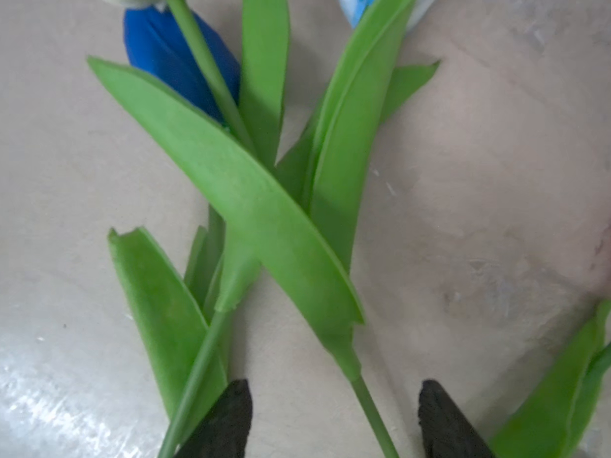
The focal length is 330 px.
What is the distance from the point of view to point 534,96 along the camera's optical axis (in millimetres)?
132

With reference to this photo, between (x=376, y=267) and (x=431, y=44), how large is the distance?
8.9cm

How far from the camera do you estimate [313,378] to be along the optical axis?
0.437 ft

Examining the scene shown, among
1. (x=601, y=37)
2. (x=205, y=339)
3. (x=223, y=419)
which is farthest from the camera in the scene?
(x=601, y=37)

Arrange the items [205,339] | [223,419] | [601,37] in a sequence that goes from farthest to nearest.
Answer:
[601,37] → [205,339] → [223,419]

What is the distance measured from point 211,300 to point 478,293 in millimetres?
104

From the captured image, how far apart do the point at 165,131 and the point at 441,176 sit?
0.335 ft

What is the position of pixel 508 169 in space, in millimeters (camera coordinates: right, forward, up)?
(86, 132, 23)

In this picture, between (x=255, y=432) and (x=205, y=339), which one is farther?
(x=255, y=432)

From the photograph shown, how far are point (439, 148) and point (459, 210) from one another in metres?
0.03

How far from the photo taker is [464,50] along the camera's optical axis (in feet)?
0.43

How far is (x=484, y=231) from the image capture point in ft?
0.43

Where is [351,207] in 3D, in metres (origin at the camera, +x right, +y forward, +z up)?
(0.015, 0.104, 0.006)

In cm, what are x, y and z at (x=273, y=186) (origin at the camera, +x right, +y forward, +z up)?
(-0.8, 8.5, 1.0)

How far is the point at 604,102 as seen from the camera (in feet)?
0.43

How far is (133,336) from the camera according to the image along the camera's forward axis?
134 mm

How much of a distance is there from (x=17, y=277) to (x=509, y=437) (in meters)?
0.19

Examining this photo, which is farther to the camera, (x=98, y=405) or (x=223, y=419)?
(x=98, y=405)

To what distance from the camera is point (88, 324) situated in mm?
134

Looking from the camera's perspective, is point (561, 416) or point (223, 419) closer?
point (223, 419)

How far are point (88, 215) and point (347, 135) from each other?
0.10m

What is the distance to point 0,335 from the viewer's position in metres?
0.13

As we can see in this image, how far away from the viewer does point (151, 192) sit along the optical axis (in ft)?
0.44
